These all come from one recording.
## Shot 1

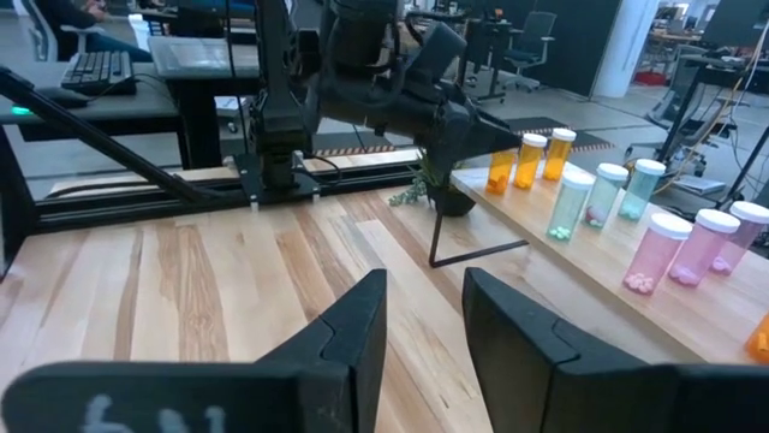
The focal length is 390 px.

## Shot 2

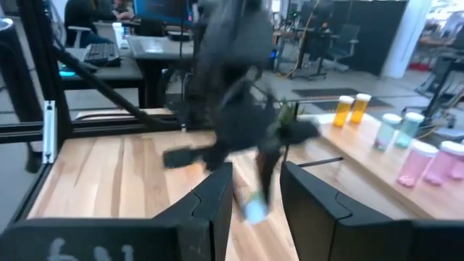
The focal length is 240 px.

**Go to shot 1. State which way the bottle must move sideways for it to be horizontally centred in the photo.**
left

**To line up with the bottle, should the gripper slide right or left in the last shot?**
right

